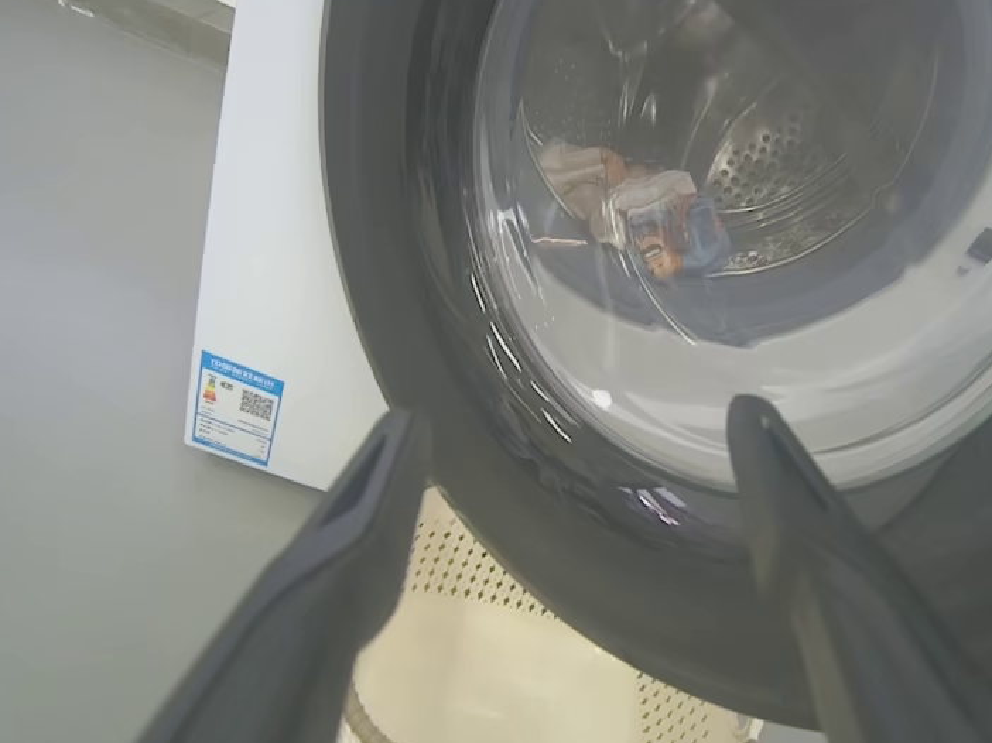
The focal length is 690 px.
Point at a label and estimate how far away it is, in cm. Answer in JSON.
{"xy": [238, 393], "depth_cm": 61.2}
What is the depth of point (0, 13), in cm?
94.1
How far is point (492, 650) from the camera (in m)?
0.610
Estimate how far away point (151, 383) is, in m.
0.642
